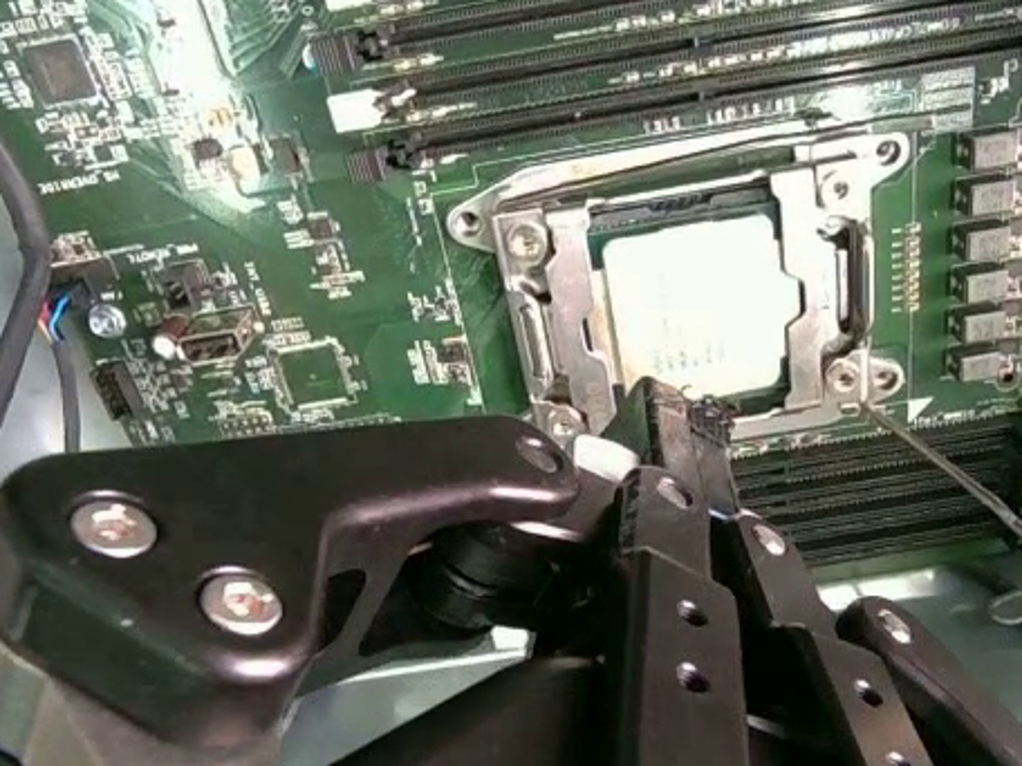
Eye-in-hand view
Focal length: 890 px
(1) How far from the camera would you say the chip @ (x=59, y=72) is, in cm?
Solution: around 17.8 centimeters
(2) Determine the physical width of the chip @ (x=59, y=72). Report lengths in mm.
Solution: around 12 millimeters
